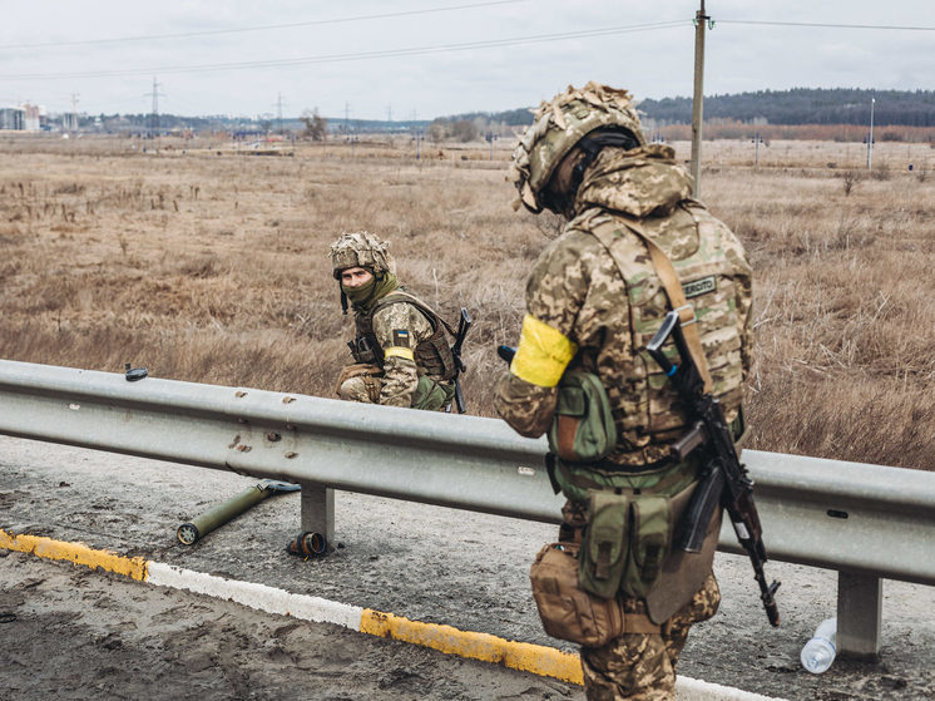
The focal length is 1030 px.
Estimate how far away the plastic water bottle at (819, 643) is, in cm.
335.5
